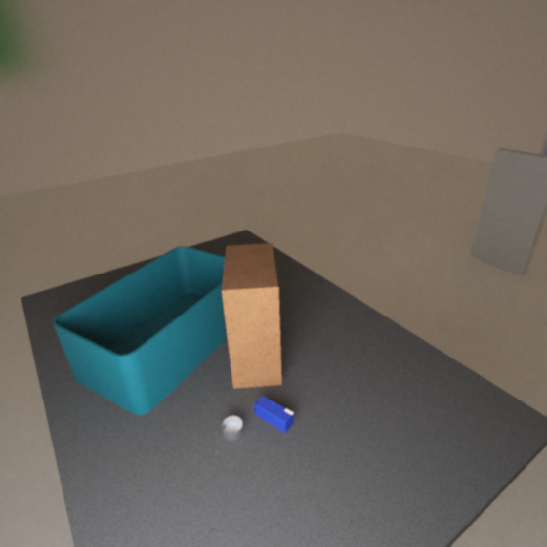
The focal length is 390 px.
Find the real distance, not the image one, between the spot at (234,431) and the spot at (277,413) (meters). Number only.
0.085
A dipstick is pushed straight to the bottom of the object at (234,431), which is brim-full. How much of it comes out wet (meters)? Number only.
0.016
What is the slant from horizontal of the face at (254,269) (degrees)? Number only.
0
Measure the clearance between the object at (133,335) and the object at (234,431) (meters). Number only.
0.149
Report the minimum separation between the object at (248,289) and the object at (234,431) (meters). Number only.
0.085
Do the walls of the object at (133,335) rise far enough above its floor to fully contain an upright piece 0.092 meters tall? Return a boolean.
True
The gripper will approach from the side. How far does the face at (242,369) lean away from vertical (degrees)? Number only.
0
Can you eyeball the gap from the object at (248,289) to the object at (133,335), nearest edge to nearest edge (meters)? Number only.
0.007
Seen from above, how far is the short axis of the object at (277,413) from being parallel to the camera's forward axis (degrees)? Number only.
36
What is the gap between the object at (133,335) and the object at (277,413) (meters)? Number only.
0.181
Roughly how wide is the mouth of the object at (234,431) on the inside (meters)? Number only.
0.036
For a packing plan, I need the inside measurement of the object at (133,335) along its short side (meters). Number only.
0.216
